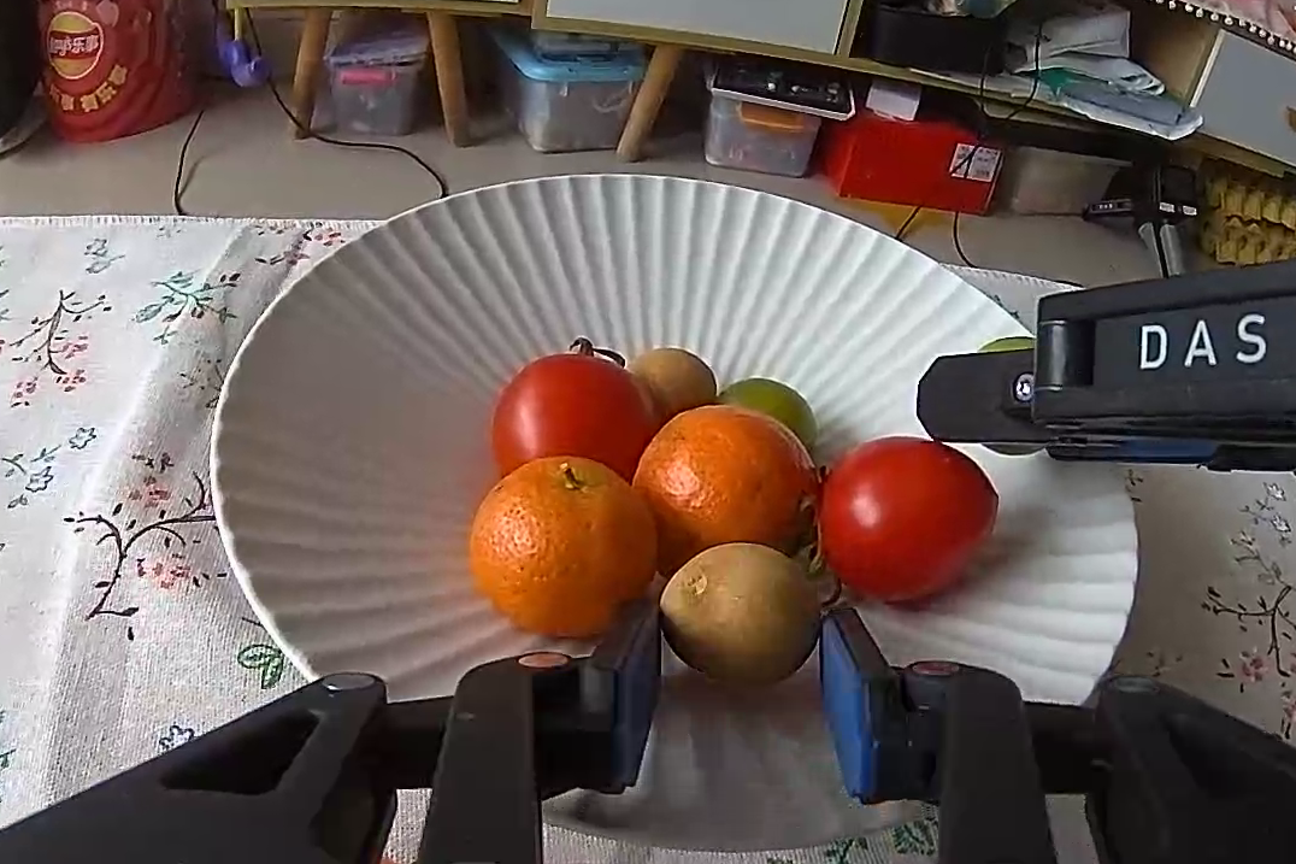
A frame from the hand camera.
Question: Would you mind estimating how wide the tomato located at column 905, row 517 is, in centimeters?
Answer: 3.6

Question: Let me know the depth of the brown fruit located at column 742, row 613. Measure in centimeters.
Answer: 14.4

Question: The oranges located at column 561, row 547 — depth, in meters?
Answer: 0.158

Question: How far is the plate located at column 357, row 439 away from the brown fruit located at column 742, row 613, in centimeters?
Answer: 10.0

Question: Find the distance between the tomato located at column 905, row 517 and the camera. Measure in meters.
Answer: 0.175

